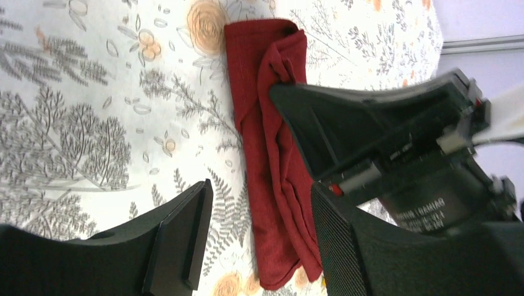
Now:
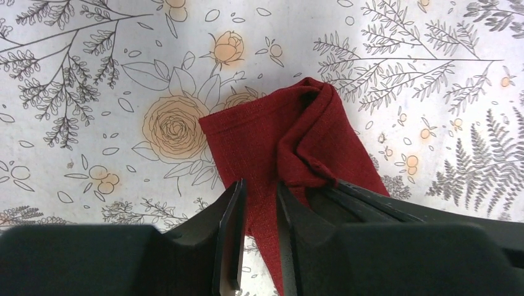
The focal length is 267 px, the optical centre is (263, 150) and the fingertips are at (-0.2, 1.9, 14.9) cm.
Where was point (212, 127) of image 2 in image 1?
[235, 31]
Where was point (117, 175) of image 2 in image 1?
[160, 47]
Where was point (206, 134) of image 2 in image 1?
[228, 38]
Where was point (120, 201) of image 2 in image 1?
[156, 71]
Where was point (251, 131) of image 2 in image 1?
[259, 39]
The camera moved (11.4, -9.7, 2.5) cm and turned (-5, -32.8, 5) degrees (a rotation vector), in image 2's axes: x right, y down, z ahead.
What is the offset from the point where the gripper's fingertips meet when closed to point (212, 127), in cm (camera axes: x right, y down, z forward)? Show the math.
Match in image 1: (235, 31)
Lens distortion: small
Corrected for the turn = (235, 31) rotated by (5, 32.8, -5) degrees = (386, -17)
Parallax in x = 386 - 212 = 174 px
Pixels from centre = 386 - 263 = 123 px
Depth = (focal length * move right - pixels from centre * move ahead) / parallax = (267 * 11.4 - 123 * 2.5) / 174 = (3043.8 - 307.5) / 174 = 2736.3 / 174 = 15.7 cm
Right of the camera = (x - centre x) * depth / focal length = (212 - 263) * 15.7 / 267 = -3.0 cm
Down from the camera = (y - centre y) * depth / focal length = (127 - 150) * 15.7 / 267 = -1.4 cm
From the fingertips = (right, down, depth) - fingertips = (-3.0, -1.4, 15.7) - (-0.2, 1.9, 14.9) = (-2.8, -3.3, 0.8) cm
Between the fingers? no
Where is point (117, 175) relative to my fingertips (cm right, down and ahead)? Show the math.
Match in image 1: (160, 47)
Lens distortion: small
Corrected for the turn = (160, 47) rotated by (5, 32.8, -5) degrees = (308, 28)
Parallax in x = 308 - 117 = 191 px
Pixels from centre = 308 - 263 = 45 px
Depth = (focal length * move right - pixels from centre * move ahead) / parallax = (267 * 11.4 - 45 * 2.5) / 191 = (3043.8 - 112.5) / 191 = 2931.3 / 191 = 15.3 cm
Right of the camera = (x - centre x) * depth / focal length = (117 - 263) * 15.3 / 267 = -8.4 cm
Down from the camera = (y - centre y) * depth / focal length = (175 - 150) * 15.3 / 267 = 1.4 cm
From the fingertips = (right, down, depth) - fingertips = (-8.4, 1.4, 15.3) - (-0.2, 1.9, 14.9) = (-8.2, -0.5, 0.4) cm
Between the fingers? no
